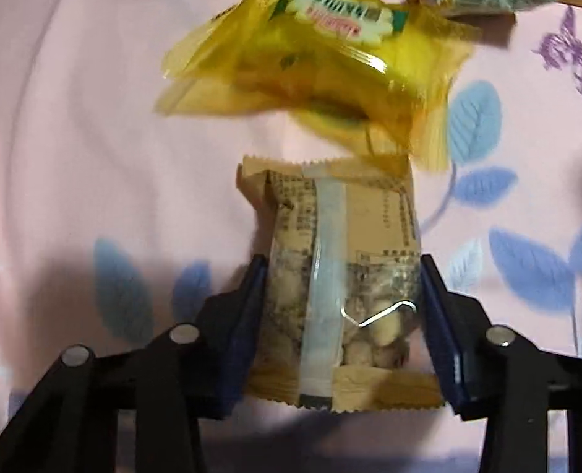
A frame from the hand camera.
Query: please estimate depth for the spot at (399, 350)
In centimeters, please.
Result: 10.4 cm
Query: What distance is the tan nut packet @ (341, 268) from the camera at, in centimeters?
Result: 10.9 cm
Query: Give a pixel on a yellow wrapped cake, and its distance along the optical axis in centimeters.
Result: (323, 64), 12.3 cm
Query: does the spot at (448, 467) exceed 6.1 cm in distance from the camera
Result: yes
